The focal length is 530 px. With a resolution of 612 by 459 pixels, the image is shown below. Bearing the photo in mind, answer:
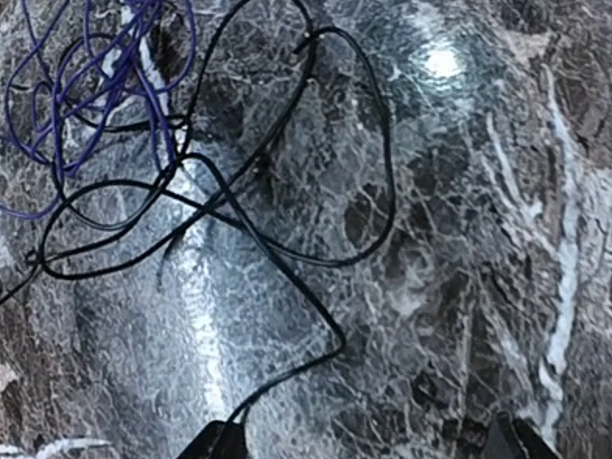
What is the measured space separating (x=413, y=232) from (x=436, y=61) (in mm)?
57

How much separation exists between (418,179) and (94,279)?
126 mm

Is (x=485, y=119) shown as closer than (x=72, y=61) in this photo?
Yes

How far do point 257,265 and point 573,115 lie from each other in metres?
0.111

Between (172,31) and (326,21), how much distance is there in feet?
0.215

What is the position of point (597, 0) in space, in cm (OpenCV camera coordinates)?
(9.7, -7.6, 14.8)

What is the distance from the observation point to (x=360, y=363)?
0.159 m

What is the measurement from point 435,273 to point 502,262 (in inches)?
0.80

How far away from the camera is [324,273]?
0.545 ft

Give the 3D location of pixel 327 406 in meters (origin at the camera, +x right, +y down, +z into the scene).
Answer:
(0.006, 0.055, 0.160)

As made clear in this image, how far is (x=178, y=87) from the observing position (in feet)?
0.638

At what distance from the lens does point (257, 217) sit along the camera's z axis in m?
0.176

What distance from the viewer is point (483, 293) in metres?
0.150

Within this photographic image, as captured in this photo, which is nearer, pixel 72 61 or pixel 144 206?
pixel 144 206

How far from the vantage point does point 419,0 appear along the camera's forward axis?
0.168 meters

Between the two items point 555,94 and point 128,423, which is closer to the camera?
point 555,94

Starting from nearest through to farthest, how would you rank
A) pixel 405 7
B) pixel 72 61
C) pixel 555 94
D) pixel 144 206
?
pixel 555 94
pixel 405 7
pixel 144 206
pixel 72 61

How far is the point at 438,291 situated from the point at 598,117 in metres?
0.074

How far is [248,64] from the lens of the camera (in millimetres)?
186

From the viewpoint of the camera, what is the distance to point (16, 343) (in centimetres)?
20.5

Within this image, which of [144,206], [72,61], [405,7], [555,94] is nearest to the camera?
[555,94]

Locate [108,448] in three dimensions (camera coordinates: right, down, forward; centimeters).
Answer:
(-7.6, 8.4, 18.4)

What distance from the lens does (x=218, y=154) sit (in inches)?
7.26
